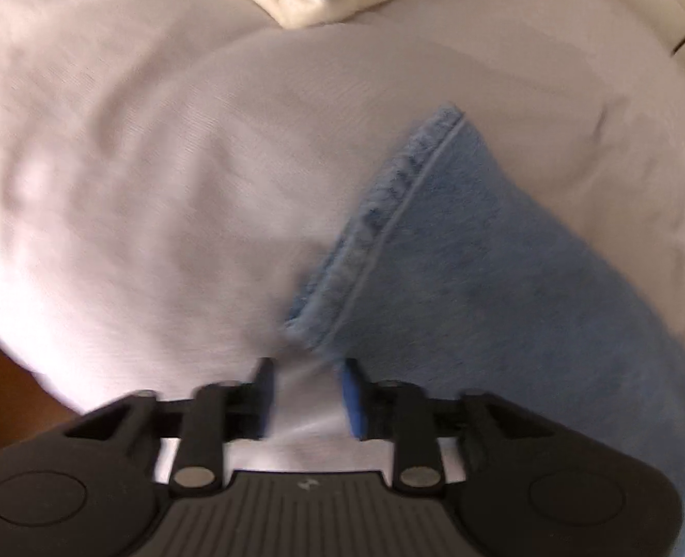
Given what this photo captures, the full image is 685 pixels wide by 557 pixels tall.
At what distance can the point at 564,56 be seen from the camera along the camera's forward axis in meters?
0.375

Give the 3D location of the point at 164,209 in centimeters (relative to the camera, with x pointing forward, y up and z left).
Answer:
(18.9, 3.7, 9.5)

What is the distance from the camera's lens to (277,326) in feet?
0.601

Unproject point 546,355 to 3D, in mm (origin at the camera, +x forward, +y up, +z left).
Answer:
(219, -49, -132)

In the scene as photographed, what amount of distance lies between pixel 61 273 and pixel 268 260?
0.117 metres

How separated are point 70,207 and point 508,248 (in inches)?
10.45

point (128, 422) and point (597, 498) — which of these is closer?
point (597, 498)

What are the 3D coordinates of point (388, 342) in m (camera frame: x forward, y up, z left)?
(0.189, -0.032, -0.023)

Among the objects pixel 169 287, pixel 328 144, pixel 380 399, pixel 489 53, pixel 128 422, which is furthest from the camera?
pixel 489 53

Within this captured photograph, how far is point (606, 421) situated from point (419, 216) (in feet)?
0.667

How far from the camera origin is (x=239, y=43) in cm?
23.9

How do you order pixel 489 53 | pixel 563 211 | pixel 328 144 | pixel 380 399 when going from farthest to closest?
pixel 489 53 > pixel 563 211 > pixel 328 144 > pixel 380 399

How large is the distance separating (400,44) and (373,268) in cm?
23.4

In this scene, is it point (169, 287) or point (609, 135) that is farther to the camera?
point (609, 135)

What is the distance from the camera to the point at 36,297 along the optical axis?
0.547 feet

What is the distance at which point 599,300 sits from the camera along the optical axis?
0.804 feet

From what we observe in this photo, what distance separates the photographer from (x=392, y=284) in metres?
0.196

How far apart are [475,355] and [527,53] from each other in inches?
14.16

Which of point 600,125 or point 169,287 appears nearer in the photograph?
point 169,287

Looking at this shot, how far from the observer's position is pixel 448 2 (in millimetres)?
350

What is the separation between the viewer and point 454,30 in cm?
33.4

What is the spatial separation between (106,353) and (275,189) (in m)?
0.126

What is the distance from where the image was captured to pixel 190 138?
0.669 feet
